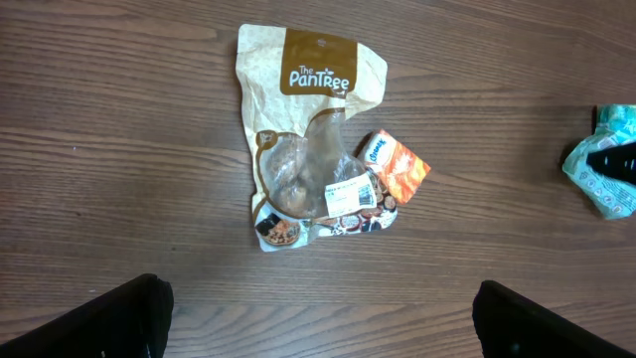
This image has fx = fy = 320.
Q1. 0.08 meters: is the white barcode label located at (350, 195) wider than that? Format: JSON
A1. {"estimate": false}

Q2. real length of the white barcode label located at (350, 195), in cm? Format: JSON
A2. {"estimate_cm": 4.7}

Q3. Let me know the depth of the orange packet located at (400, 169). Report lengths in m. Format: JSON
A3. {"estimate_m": 0.350}

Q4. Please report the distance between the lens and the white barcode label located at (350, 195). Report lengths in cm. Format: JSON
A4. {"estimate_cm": 30.8}

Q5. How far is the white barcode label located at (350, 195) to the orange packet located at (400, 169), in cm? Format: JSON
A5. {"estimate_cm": 7.7}

